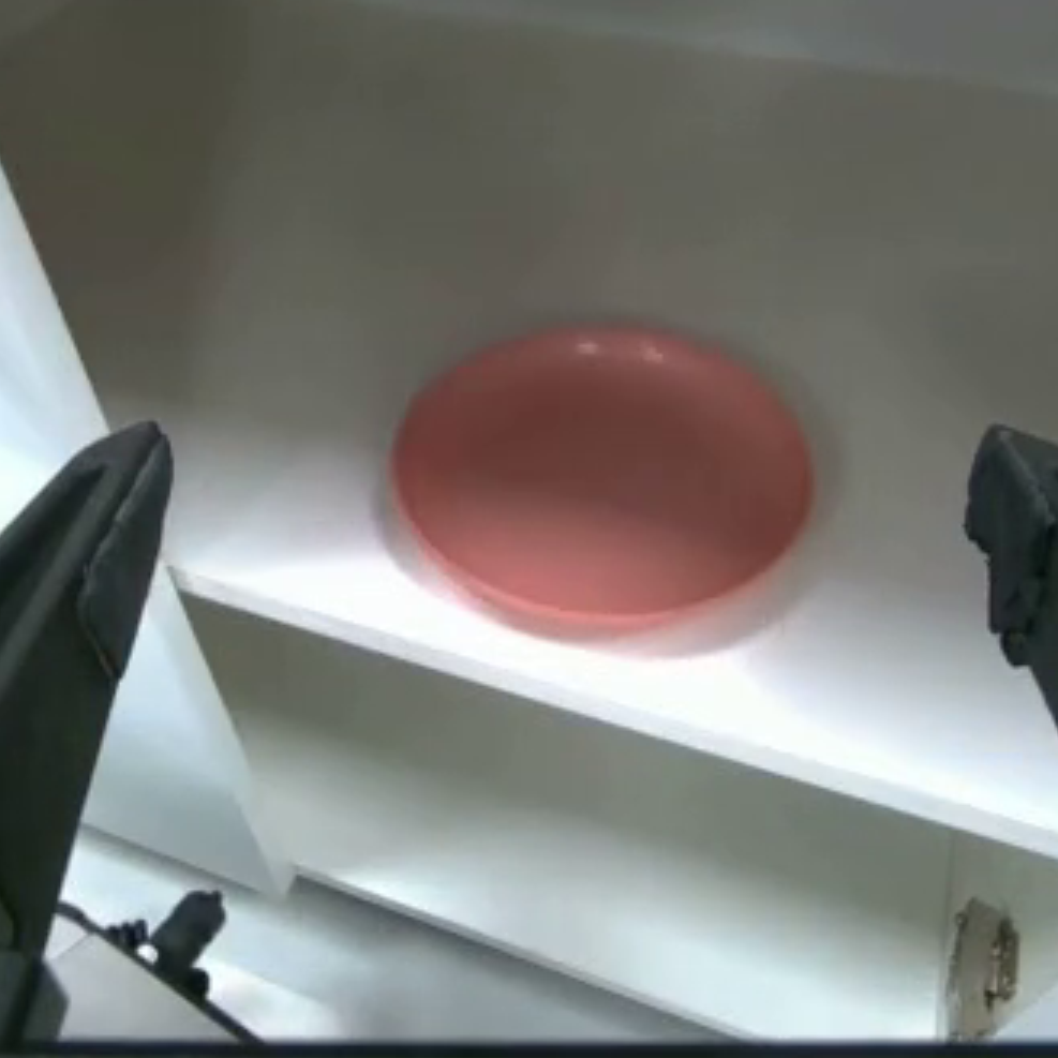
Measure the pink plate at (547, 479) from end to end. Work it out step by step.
True span ≈ 15.6 cm
Edges: (393, 479), (811, 479)
Apparent span = 811 - 393 = 418 px
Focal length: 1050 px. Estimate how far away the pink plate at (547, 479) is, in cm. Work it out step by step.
Depth = focal length · true span / apparent span = 1050 · 15.6 / 418 = 39.2 cm
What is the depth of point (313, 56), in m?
0.647
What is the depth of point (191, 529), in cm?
41.5
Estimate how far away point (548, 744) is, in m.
0.635
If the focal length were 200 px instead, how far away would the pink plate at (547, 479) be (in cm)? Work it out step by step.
Depth = focal length · true span / apparent span = 200 · 15.6 / 418 = 7.5 cm
